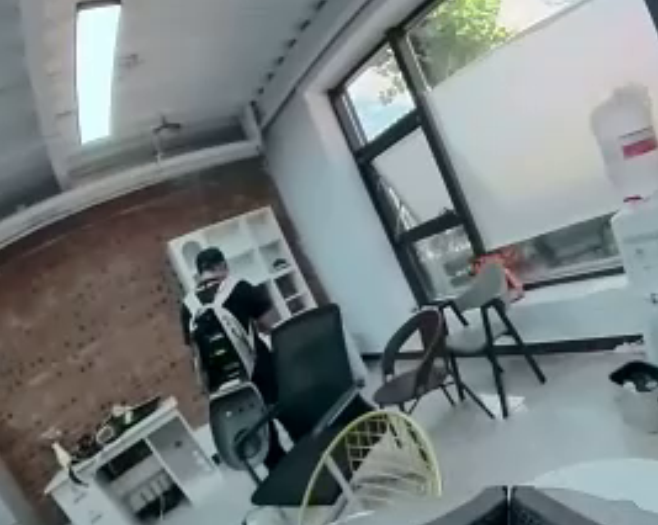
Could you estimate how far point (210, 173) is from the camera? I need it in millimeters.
4407 millimeters
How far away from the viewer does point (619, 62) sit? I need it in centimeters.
164.9 centimeters
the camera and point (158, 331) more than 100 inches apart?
yes
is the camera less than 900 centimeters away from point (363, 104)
yes
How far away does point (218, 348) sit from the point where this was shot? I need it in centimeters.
223.2 centimeters
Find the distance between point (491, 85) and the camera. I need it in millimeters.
2463 millimeters
